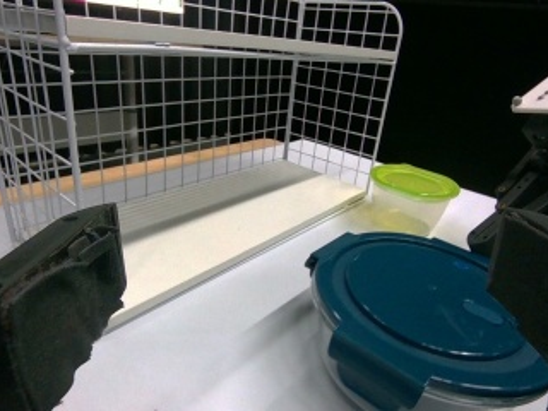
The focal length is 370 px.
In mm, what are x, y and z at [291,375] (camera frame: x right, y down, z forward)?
(12, 114, 247)

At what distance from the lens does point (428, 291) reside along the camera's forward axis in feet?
0.774

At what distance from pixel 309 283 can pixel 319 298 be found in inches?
4.68

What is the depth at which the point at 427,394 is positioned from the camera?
0.182 meters

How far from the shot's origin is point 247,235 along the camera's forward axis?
382 mm

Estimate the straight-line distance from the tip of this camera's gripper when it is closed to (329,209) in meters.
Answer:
0.355

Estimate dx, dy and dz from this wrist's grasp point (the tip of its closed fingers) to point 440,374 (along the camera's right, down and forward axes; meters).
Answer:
(0.073, 0.075, 0.068)

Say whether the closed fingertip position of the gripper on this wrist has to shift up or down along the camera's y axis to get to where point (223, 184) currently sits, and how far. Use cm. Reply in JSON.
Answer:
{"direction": "up", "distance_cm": 3.6}

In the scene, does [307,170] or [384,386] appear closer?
[384,386]

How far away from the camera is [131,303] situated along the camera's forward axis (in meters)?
0.272

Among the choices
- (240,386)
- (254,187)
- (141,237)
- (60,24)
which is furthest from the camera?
(254,187)

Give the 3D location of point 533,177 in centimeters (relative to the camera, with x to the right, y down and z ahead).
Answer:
(21.1, -2.3, 30.2)

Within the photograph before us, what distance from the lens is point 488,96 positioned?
1.131 metres

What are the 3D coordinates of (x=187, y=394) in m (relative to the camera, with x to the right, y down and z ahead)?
(-0.053, 0.116, 0.225)

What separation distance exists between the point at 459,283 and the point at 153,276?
9.07 inches

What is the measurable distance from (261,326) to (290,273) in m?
0.078

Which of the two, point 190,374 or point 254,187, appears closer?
point 190,374

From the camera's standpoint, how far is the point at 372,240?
292 millimetres

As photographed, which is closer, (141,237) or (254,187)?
(141,237)

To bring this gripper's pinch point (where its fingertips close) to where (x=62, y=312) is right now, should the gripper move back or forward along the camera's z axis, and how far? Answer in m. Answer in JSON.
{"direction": "back", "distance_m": 0.046}

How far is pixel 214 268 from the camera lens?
329mm

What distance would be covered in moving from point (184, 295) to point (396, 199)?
10.00 inches

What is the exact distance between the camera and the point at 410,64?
4.142 feet

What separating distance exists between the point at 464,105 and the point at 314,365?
3.846 feet

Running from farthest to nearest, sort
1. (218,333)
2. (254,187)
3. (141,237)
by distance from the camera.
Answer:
(254,187) > (141,237) > (218,333)

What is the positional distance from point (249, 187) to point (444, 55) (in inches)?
39.66

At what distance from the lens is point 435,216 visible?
42.8 centimetres
